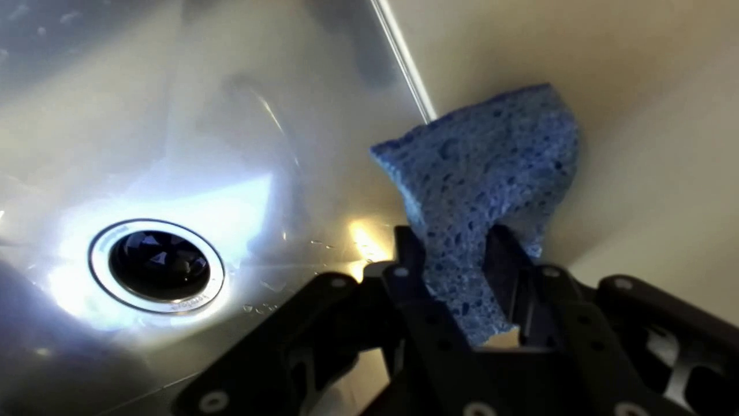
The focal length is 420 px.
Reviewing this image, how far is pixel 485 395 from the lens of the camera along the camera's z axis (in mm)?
72

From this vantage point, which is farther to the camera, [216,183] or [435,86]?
[216,183]

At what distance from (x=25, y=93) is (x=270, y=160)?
169mm

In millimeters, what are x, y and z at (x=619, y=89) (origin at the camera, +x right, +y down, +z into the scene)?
(93, -45, 160)

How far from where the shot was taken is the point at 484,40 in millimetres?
141

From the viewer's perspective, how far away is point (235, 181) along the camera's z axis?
0.35 metres

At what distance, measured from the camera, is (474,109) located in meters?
0.15

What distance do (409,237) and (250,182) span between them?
0.23 m

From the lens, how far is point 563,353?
0.290 ft

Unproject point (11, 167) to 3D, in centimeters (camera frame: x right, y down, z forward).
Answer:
(-27.4, -3.2, 32.2)

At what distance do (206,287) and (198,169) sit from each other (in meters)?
0.14

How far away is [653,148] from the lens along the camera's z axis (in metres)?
0.17

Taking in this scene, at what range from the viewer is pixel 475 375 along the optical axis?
0.08 metres

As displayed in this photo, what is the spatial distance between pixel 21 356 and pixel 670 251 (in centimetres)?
58.0

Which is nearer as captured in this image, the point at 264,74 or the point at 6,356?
the point at 264,74

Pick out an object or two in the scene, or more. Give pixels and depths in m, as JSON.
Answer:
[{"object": "blue sponge", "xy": [491, 151], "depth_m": 0.156}]

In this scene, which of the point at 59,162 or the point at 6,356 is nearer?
the point at 59,162

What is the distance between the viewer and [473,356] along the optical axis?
8.4 centimetres
